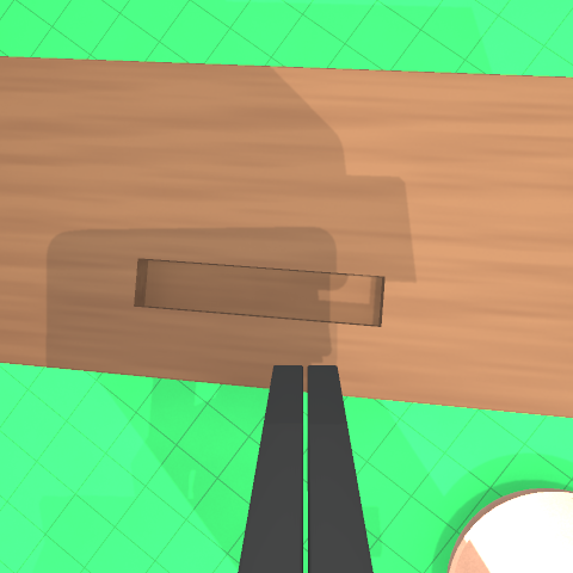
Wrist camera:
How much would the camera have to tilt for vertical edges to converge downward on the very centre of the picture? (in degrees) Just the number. 6
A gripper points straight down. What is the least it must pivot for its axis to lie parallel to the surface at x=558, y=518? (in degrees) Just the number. 90
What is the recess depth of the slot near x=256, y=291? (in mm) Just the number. 7
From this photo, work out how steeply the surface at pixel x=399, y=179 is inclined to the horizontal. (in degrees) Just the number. 0
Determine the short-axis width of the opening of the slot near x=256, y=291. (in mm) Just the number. 13
